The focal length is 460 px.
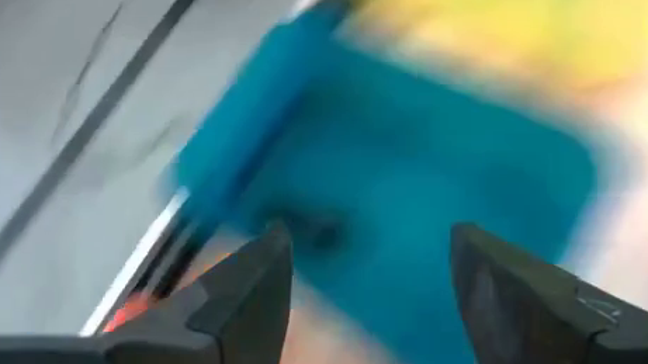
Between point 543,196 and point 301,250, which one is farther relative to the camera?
point 301,250

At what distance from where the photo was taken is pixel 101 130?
147.0 cm

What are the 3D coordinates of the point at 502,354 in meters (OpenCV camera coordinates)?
(0.032, 0.031, 0.081)

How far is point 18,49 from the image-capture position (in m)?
1.717

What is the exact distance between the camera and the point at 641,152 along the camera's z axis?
0.237 meters

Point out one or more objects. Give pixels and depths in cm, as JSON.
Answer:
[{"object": "blue basket", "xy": [413, 228], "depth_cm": 25.9}]

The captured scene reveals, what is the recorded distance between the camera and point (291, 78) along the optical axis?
10.90 inches

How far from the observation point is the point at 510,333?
0.078 metres

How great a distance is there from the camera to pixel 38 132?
154.7 cm

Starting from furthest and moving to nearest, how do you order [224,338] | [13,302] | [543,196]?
1. [13,302]
2. [543,196]
3. [224,338]

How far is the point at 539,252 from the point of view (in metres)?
0.235

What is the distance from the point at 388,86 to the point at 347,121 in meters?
0.041

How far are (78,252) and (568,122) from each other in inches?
56.45

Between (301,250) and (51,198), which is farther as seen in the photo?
(51,198)

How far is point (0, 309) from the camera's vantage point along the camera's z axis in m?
1.361

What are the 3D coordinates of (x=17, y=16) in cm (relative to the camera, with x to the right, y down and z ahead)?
(-121.7, -65.9, 178.3)

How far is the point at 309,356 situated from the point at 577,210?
15.6 cm

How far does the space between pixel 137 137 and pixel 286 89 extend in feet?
4.172
